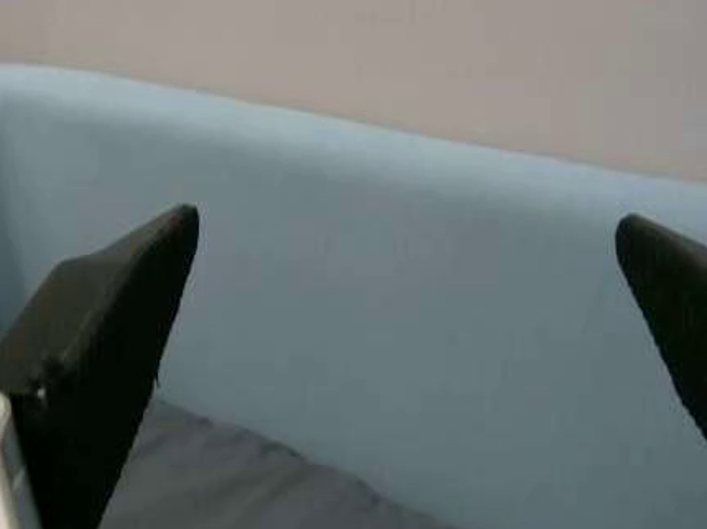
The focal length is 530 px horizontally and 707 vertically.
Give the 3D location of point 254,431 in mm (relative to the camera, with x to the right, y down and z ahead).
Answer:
(-160, 202, 875)

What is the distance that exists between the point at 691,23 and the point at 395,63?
1.176 ft

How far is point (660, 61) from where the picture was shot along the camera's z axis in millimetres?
611

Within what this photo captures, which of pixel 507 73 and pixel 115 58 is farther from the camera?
pixel 115 58

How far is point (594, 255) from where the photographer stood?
0.610 metres

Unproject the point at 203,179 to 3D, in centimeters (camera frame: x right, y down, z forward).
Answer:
(-22.2, -9.4, 78.9)

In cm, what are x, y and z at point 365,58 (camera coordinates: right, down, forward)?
(1.9, -21.9, 74.4)

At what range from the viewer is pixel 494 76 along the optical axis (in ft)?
2.247

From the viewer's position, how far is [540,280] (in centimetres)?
63.9

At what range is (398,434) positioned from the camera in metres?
0.771

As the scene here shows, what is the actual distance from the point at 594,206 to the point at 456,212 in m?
0.161

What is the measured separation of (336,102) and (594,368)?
438mm

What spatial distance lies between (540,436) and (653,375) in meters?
0.148

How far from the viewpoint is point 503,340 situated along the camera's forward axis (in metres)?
0.676

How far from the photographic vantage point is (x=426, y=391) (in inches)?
28.96

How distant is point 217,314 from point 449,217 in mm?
392

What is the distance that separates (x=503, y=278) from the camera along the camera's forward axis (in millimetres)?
655

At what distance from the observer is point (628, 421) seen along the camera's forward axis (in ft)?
2.092

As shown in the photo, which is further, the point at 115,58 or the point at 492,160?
the point at 115,58

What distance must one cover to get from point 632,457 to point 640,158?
274 mm
